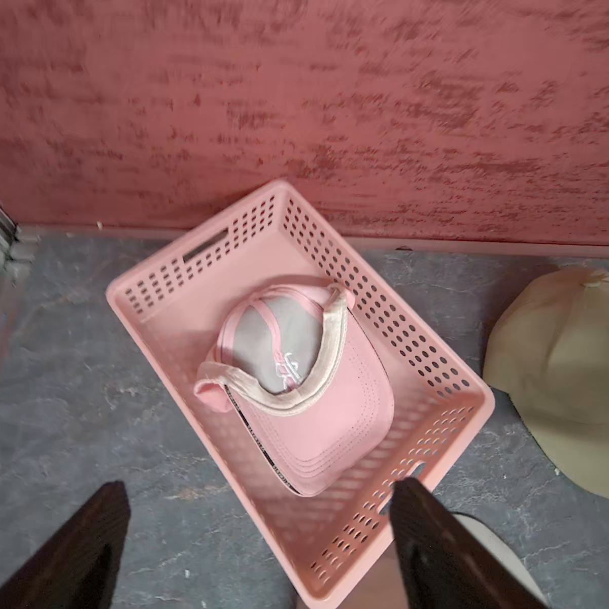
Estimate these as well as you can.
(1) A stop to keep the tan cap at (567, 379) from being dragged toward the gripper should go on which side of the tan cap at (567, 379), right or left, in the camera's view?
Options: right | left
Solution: left
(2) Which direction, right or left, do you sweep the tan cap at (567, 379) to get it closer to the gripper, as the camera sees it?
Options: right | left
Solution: left
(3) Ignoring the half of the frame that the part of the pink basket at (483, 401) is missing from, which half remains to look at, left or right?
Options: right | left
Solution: right
